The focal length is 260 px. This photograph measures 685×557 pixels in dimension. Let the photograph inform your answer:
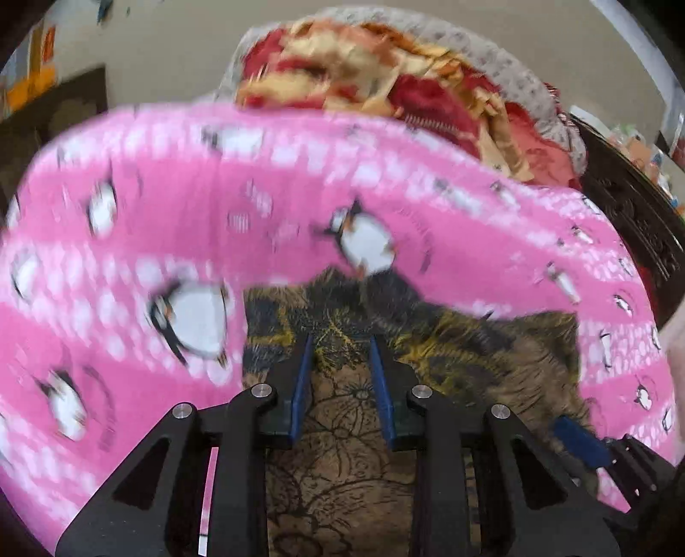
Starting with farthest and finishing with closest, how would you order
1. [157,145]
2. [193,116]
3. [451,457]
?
[193,116] > [157,145] > [451,457]

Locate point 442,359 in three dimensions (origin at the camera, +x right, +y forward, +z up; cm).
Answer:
(5.0, 11.6, -3.8)

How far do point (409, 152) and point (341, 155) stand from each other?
0.091 metres

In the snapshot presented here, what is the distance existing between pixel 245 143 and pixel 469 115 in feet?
1.926

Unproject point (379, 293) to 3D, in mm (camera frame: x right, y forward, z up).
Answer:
(21, 131, -7)

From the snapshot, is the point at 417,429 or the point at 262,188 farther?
the point at 262,188

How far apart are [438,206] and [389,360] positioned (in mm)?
127

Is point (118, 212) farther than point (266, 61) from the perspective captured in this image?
No

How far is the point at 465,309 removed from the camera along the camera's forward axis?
14.4cm

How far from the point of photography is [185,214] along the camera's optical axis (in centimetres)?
13.4

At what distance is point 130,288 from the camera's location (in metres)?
0.119

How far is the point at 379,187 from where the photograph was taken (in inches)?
6.76

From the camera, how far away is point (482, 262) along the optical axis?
0.159 m

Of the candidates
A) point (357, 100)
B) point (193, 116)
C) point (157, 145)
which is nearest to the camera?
point (157, 145)

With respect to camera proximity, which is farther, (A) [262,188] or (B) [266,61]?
(B) [266,61]

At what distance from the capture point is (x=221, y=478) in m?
0.043

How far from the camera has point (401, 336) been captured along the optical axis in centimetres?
12.0

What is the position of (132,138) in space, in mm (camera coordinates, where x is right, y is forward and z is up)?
(-166, 141, 114)

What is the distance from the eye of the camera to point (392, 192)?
0.171 meters

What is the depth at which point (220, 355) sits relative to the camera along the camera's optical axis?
0.123 metres

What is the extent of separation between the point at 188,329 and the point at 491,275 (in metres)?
0.188

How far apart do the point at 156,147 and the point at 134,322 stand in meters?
0.124

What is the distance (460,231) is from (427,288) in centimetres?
5.4
